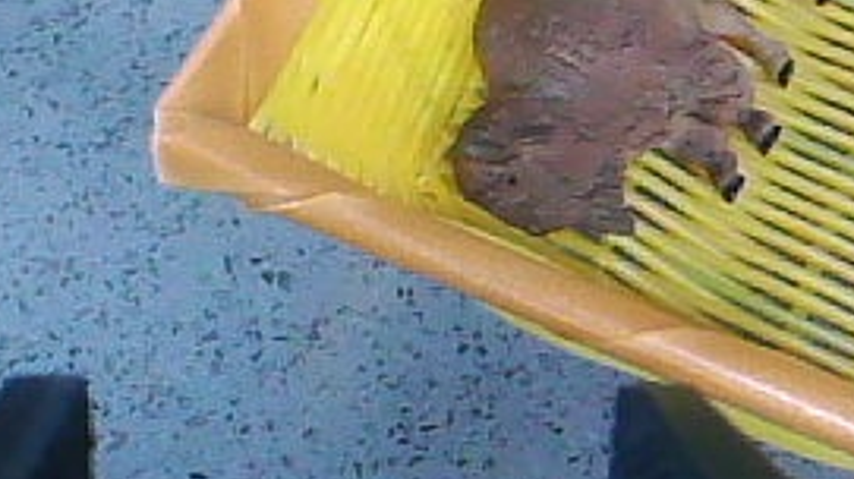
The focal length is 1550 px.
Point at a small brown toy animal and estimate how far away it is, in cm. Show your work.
Location: (609, 36)
Edge pixels: (476, 18), (774, 138)
Apparent size = sqrt((774 - 476)^2 + (138 - 18)^2) = 321 px
Real size: about 6.1 cm
Distance = focal length * real size / apparent size = 1550 * 6.1 / 321 = 29.5 cm
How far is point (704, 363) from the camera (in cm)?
21.6
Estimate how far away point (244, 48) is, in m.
0.246
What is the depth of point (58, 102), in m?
0.337
